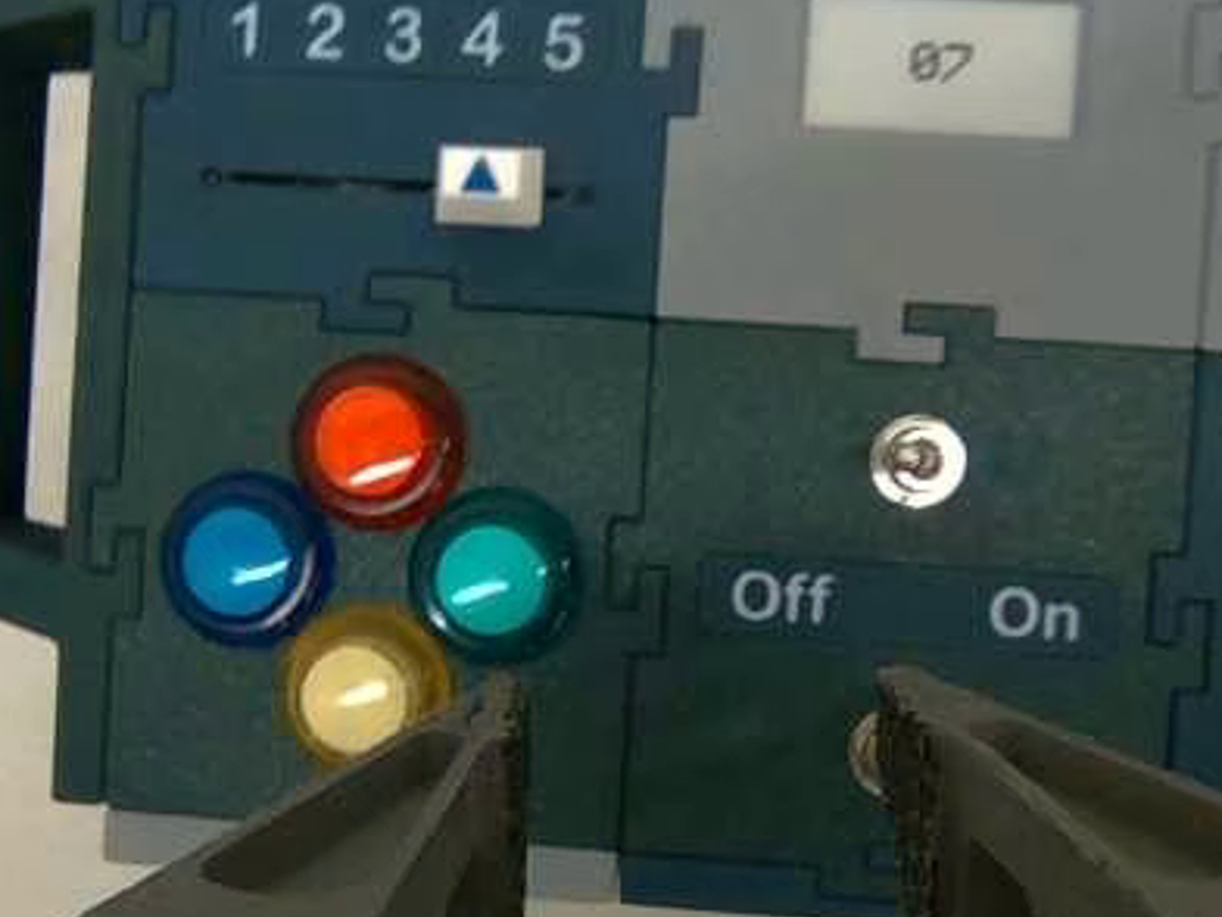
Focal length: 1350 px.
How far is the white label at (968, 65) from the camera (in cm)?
23.7
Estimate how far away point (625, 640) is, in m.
0.244
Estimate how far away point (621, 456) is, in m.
0.243
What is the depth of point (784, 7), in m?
0.238
